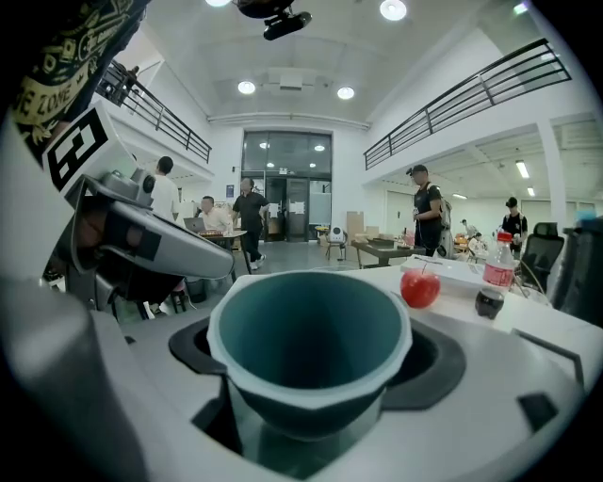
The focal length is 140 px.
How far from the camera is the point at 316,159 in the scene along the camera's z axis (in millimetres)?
5117

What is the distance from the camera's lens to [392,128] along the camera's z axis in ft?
10.61

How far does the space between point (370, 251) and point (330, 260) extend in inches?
75.37

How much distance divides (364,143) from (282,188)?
3.77 m

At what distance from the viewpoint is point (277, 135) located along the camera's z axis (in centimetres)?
478.4

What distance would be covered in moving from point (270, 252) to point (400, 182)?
16.863ft

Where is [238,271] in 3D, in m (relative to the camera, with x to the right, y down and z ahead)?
(-1.164, 0.568, 2.329)

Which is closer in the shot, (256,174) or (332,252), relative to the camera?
(332,252)

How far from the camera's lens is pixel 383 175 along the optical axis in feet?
12.36

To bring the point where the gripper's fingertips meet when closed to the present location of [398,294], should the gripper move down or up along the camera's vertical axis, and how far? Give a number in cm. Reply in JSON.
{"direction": "down", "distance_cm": 6.5}

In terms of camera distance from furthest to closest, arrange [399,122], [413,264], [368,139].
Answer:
[368,139]
[399,122]
[413,264]

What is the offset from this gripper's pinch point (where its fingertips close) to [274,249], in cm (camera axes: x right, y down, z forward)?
(-90.7, 23.8, 406.6)

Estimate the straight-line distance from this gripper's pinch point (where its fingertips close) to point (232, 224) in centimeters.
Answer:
168.6

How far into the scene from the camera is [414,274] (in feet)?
0.78

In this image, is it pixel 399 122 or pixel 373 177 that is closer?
pixel 399 122

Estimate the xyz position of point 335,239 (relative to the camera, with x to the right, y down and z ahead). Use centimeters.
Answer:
(69.1, 0.8, 318.1)

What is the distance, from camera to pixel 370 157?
456.1 centimetres

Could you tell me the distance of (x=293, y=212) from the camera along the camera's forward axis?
530.3cm

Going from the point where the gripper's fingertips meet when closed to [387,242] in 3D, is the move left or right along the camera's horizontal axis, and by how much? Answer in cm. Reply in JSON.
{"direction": "right", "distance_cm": 91.9}

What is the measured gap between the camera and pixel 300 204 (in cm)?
529.6

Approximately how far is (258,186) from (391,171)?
440.5cm

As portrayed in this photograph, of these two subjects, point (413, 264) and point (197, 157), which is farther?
point (197, 157)

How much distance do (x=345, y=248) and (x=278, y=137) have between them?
4.85 metres

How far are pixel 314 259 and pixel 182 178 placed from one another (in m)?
5.70

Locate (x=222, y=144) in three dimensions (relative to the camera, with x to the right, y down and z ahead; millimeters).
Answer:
(-3088, -3552, 4315)

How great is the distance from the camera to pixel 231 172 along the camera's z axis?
14.861ft

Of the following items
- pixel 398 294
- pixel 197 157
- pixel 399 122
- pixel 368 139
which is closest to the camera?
pixel 398 294
